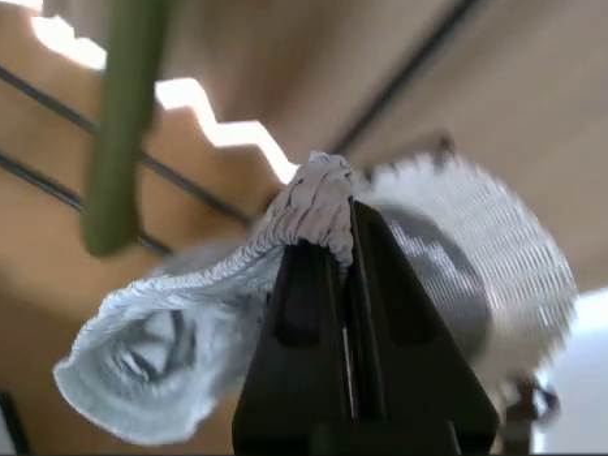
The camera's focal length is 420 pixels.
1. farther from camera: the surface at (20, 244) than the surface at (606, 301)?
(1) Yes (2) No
(2) No
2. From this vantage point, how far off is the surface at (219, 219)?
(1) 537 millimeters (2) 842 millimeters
(2) 842 millimeters
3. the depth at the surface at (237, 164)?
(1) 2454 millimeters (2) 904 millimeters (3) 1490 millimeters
(2) 904 millimeters
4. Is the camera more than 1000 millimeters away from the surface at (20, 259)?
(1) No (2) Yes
(1) No
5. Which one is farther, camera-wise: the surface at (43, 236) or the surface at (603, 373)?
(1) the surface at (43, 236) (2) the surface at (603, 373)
(2) the surface at (603, 373)
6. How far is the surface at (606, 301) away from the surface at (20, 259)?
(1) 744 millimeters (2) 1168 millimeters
(2) 1168 millimeters
